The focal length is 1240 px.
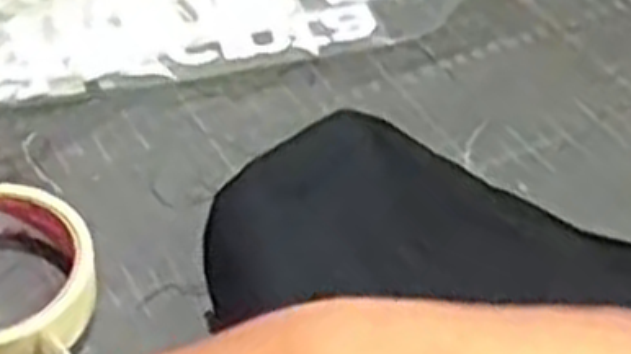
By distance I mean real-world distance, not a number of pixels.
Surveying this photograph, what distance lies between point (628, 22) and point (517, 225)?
17.0 cm

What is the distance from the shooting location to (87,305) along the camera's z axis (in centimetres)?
49.8

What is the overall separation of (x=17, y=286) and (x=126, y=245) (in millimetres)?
51

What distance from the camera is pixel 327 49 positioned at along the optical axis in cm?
64.9

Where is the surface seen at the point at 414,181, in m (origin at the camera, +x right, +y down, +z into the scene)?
(0.043, 0.002, 0.559)

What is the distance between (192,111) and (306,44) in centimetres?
7.9

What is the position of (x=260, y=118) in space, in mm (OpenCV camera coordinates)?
(-27, -29, 614)

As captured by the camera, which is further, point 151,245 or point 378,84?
point 378,84

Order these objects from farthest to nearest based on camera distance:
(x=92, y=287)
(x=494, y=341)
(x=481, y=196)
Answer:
(x=481, y=196), (x=92, y=287), (x=494, y=341)

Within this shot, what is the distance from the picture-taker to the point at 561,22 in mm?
674

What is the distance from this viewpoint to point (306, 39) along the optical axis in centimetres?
65.2

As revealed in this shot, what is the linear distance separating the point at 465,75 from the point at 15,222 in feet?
0.793

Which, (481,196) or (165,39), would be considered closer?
(481,196)

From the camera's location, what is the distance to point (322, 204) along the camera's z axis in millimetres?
529

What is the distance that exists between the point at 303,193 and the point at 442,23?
0.177 m

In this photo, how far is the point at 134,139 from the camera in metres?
0.594

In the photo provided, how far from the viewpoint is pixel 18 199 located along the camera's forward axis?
1.758 ft

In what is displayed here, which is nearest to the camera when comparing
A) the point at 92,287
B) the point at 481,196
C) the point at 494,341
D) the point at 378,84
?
the point at 494,341

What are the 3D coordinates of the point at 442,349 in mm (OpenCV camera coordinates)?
(33, 46, 339)

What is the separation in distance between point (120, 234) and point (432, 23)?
217 millimetres

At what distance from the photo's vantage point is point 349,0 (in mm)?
671

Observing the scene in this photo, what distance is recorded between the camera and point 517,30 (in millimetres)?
667

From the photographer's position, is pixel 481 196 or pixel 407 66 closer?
pixel 481 196
